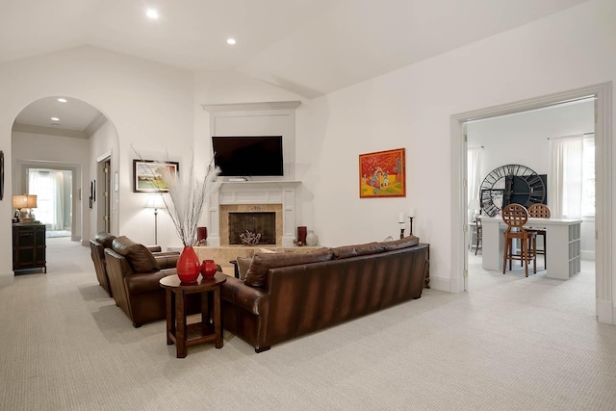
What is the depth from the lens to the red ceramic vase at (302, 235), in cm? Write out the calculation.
Edges: (302, 225), (301, 245)
Physical span parallel to the image plane ≈ 38.1 cm
Apparent span = sqrt((302 - 301)^2 + (245 - 225)^2) = 20 px
Focal length ≈ 340 px
Distance = focal length * physical span / apparent span = 340 * 38.1 / 20 = 647.7 cm
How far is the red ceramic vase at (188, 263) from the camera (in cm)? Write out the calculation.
Edges: (188, 246), (188, 285)
Physical span parallel to the image plane ≈ 31.4 cm
Apparent span = 285 - 246 = 39 px
Distance = focal length * physical span / apparent span = 340 * 31.4 / 39 = 273.7 cm
